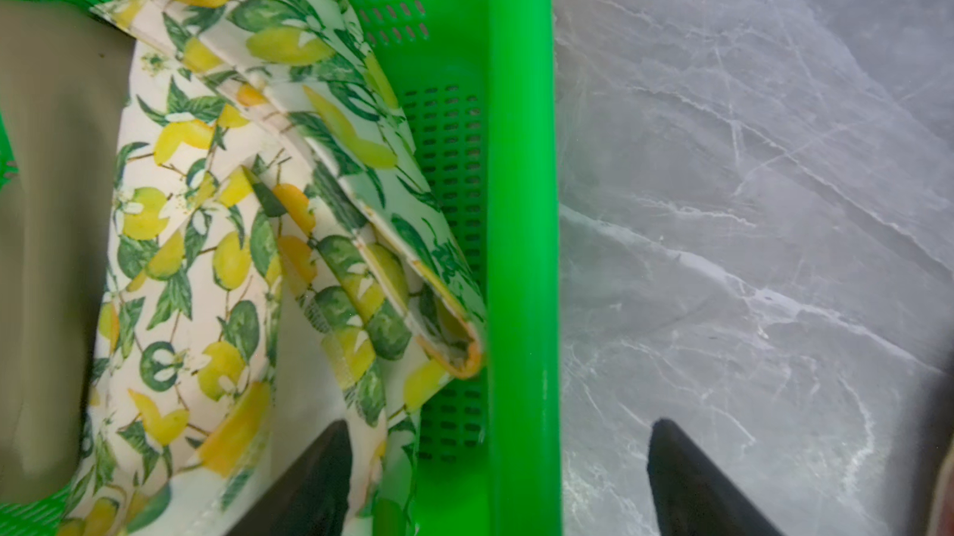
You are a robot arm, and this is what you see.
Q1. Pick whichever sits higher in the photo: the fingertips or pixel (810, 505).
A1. the fingertips

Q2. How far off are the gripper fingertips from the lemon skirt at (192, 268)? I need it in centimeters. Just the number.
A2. 11.0

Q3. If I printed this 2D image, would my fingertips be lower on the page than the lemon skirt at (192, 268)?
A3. yes

